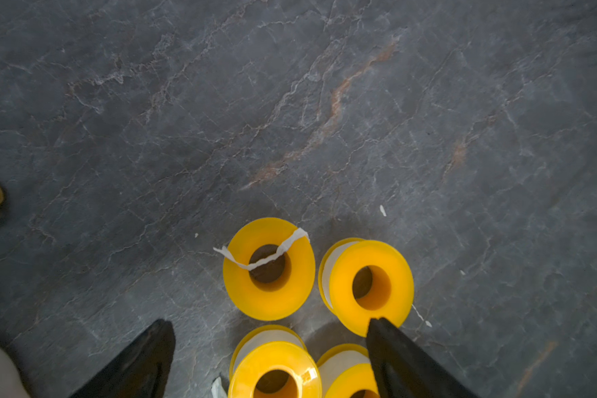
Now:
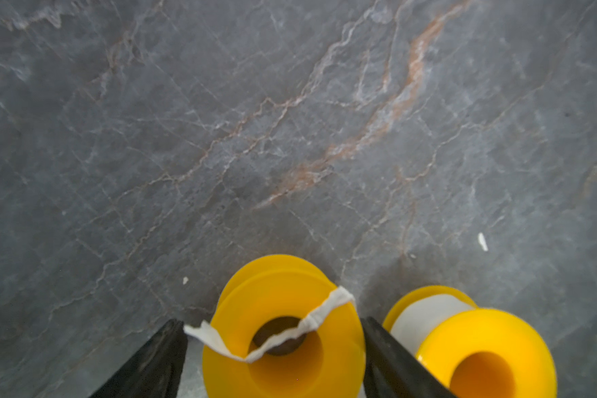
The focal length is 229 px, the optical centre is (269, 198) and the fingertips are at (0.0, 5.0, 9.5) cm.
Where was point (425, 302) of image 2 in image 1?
[344, 245]
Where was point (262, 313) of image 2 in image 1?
[256, 242]
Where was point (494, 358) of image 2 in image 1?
[378, 269]
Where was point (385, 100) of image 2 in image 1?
[318, 125]
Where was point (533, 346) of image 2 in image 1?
[400, 262]
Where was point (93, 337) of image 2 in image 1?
[136, 272]
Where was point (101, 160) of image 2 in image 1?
[145, 161]
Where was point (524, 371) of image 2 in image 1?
[395, 277]
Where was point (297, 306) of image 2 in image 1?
[275, 238]
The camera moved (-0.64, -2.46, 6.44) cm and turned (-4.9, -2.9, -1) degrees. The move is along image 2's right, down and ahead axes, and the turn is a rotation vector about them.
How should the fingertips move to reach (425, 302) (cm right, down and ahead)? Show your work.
Same point in image 1: (344, 245)
Lens distortion: small
Corrected for the turn = (344, 245) rotated by (4.9, 2.9, 1) degrees = (355, 227)
Disparity in y = 227 − 302 = -75 px
Pixels from centre = 227 − 198 = 29 px
Depth = (focal length × move down − pixels from centre × move ahead) ÷ disparity = (229 × (-2.46) − 29 × 6.44) ÷ (-75) = (-563.34 − 186.76) ÷ (-75) = -750.1 ÷ (-75) = 10.0 cm
Right of the camera ≈ 6.8 cm
Down from the camera ≈ 4.3 cm
Offset = (right, down, depth) − fingertips = (6.8, 4.3, 10.0) − (0.0, 5.0, 9.5) = (6.8, -0.7, 0.5) cm
If I closed now, would that point be between the fingertips? no
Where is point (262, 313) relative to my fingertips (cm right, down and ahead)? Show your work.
Same point in image 1: (256, 242)
Lens distortion: small
Corrected for the turn = (256, 242) rotated by (4.9, 2.9, 1) degrees = (267, 222)
Disparity in y = 222 − 313 = -91 px
Pixels from centre = 222 − 198 = 24 px
Depth = (focal length × move down − pixels from centre × move ahead) ÷ disparity = (229 × (-2.46) − 24 × 6.44) ÷ (-91) = (-563.34 − 154.56) ÷ (-91) = -717.9 ÷ (-91) = 7.9 cm
Right of the camera ≈ -0.2 cm
Down from the camera ≈ 3.7 cm
Offset = (right, down, depth) − fingertips = (-0.2, 3.7, 7.9) − (0.0, 5.0, 9.5) = (-0.2, -1.3, -1.6) cm
If I closed now, would that point be between the fingertips? no
